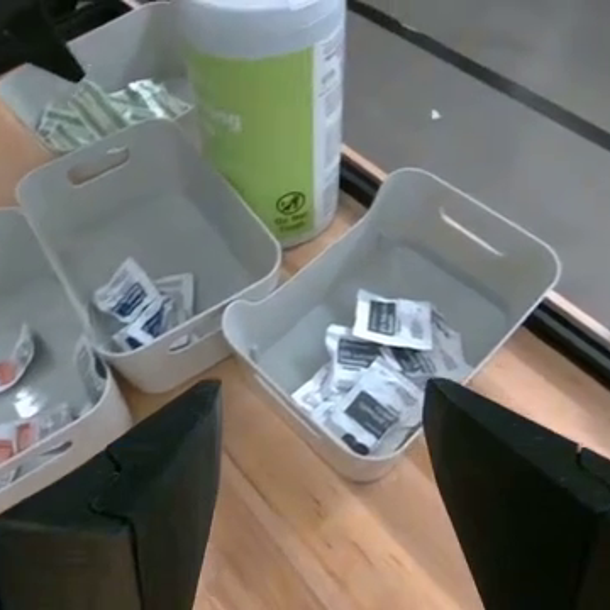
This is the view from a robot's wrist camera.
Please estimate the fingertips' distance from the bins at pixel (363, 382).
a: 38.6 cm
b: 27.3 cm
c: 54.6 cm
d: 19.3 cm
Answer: b
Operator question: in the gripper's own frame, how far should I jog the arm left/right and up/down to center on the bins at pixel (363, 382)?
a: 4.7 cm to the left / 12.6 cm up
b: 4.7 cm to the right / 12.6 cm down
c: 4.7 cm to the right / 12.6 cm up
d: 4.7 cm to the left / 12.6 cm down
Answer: b
